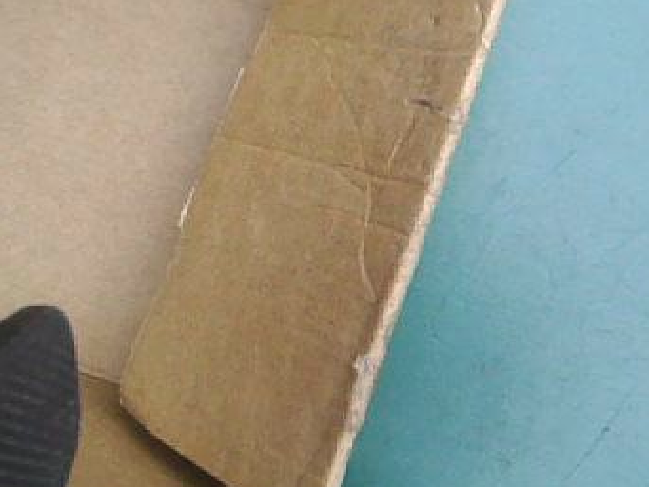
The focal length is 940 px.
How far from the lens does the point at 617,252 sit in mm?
334

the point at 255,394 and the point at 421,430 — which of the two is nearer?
the point at 255,394

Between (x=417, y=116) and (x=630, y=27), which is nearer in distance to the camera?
(x=417, y=116)

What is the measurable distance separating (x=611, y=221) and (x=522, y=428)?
0.261 feet

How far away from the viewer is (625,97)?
0.333 meters

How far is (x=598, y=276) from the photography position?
13.17 inches

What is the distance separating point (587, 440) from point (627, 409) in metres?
0.018

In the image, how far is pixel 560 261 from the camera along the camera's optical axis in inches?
13.21

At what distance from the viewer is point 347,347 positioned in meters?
0.219

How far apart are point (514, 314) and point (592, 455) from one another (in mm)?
54

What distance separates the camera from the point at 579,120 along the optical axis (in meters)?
0.335

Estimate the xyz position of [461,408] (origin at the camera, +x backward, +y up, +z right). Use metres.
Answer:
(-0.336, -0.057, 0.048)

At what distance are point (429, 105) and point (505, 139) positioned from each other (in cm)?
12.4

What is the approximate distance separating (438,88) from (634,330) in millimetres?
156

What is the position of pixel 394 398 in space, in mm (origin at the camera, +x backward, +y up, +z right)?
(-338, -54, 25)

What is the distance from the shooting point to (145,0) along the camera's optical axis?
326 mm

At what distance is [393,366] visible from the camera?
0.338 metres

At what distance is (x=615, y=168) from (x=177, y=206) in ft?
0.511

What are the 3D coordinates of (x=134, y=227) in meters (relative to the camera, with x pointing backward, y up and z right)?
(-0.325, 0.006, -0.064)

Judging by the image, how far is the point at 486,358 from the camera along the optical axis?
0.336 m

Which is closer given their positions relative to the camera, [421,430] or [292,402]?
[292,402]
